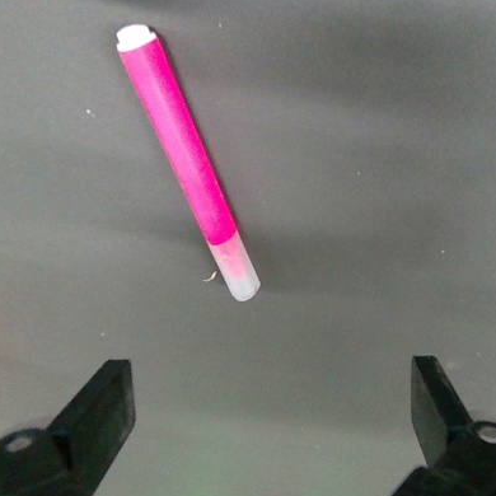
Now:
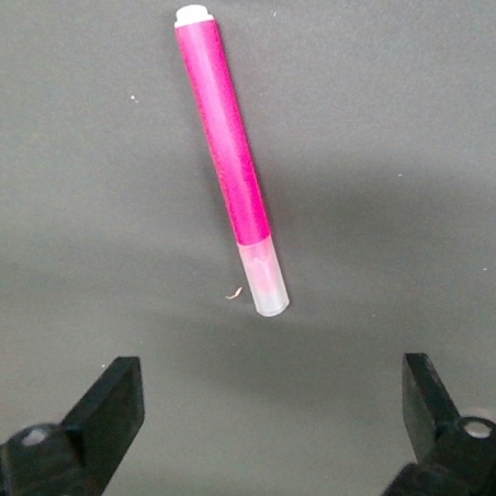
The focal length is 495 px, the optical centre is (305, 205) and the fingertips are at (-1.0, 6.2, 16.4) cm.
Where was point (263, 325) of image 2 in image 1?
[241, 306]
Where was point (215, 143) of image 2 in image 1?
[173, 158]
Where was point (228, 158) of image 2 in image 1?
[187, 171]
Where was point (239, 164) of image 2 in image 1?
[199, 176]
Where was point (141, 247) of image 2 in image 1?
[119, 241]
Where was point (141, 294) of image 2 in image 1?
[126, 279]
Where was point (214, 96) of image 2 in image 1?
[166, 116]
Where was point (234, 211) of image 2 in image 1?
[200, 216]
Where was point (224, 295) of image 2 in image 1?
[201, 279]
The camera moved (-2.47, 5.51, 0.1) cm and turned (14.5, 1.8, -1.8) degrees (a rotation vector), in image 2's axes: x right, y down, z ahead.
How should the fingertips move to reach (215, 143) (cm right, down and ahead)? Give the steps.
Match in image 1: (173, 158)
Lens distortion: small
Corrected for the turn = (173, 158) rotated by (-14.5, -1.8, 1.8) degrees = (155, 280)
Shift in y = 280 − 143 = 137 px
Pixels from centre = 280 − 205 = 75 px
Depth = (focal length × move down − pixels from centre × move ahead) ÷ shift = (495 × 5.51 − 75 × 0.1) ÷ 137 = (2727.45 − 7.5) ÷ 137 = 2719.95 ÷ 137 = 19.9 cm
Right of the camera = (x − centre x) × depth ÷ focal length = (215 − 305) × 19.9 ÷ 495 = -3.6 cm
Down from the camera = (y − centre y) × depth ÷ focal length = (143 − 205) × 19.9 ÷ 495 = -2.5 cm
Offset = (right, down, depth) − fingertips = (-3.6, -2.5, 19.9) − (-1.0, 6.2, 16.4) = (-2.6, -8.7, 3.5) cm
Between the fingers? no
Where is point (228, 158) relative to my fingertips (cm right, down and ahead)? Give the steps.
Match in image 1: (187, 171)
Lens distortion: small
Corrected for the turn = (187, 171) rotated by (-14.5, -1.8, 1.8) degrees = (168, 294)
Shift in y = 294 − 158 = 136 px
Pixels from centre = 294 − 205 = 89 px
Depth = (focal length × move down − pixels from centre × move ahead) ÷ shift = (495 × 5.51 − 89 × 0.1) ÷ 136 = (2727.45 − 8.9) ÷ 136 = 2718.55 ÷ 136 = 20.0 cm
Right of the camera = (x − centre x) × depth ÷ focal length = (228 − 305) × 20.0 ÷ 495 = -3.1 cm
Down from the camera = (y − centre y) × depth ÷ focal length = (158 − 205) × 20.0 ÷ 495 = -1.9 cm
Offset = (right, down, depth) − fingertips = (-3.1, -1.9, 20.0) − (-1.0, 6.2, 16.4) = (-2.1, -8.1, 3.6) cm
Between the fingers? no
